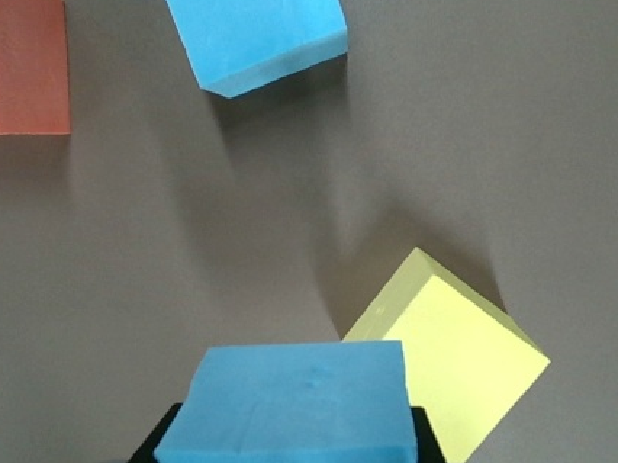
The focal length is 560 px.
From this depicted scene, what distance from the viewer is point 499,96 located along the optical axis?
262mm

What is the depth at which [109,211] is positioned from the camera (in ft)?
0.924

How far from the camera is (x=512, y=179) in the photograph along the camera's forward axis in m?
0.268

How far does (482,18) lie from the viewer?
0.257 m

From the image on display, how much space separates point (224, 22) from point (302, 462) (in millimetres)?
155

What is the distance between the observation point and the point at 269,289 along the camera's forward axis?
284mm

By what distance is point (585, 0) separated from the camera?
0.830 ft

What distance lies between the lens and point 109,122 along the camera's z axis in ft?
0.900

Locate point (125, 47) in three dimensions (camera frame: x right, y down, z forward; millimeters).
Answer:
(-86, -87, 268)

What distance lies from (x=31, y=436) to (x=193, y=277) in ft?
0.418

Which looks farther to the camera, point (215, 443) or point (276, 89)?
point (276, 89)

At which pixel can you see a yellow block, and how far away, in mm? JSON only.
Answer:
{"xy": [451, 372], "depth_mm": 223}

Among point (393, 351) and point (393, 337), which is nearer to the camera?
point (393, 351)

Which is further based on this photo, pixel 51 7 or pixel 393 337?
pixel 51 7

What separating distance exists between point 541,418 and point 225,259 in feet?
0.603

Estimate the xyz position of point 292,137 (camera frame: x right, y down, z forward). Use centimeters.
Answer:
(-0.8, -4.5, 27.1)

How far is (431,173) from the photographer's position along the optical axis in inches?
10.62

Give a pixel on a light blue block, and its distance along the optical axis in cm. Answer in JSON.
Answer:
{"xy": [293, 424], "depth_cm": 13.0}

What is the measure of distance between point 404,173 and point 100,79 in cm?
15.1
